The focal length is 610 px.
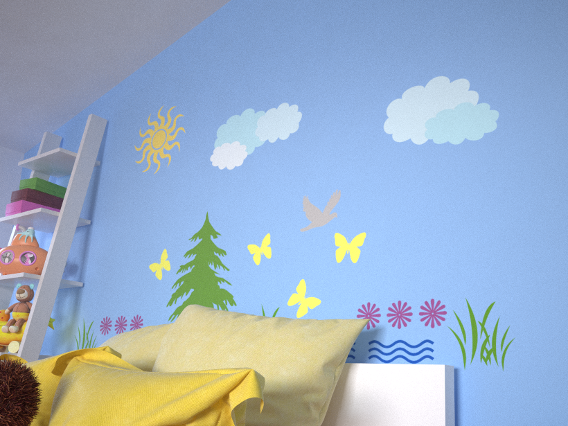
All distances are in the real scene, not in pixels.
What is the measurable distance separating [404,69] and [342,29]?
31 centimetres

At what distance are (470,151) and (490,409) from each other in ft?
2.14

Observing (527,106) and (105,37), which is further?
(105,37)

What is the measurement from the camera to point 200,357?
153 cm

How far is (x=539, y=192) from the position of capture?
145cm

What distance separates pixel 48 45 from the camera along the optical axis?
2.53 meters

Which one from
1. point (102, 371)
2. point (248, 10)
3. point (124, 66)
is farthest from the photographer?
point (124, 66)

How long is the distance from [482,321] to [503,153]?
428mm

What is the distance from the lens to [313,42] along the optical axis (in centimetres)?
207

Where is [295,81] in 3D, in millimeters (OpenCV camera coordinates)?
(39, -443, 2082)

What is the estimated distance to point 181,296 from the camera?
2.19 metres

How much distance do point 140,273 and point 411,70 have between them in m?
1.27

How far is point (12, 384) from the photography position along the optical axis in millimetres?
1270

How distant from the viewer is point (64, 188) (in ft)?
9.23

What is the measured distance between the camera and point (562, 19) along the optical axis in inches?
60.0

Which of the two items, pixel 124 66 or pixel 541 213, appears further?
pixel 124 66

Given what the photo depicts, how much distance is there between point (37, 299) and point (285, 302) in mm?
1091

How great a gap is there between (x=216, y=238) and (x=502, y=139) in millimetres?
1031

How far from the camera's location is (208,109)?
2.35m

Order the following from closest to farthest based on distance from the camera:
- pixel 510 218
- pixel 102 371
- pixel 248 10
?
pixel 102 371 → pixel 510 218 → pixel 248 10

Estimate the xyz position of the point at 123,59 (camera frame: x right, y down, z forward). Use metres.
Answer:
(-0.68, -0.65, 2.66)

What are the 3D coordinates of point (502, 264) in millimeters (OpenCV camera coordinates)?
(532, 125, 1469)

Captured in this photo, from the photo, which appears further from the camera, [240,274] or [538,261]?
[240,274]
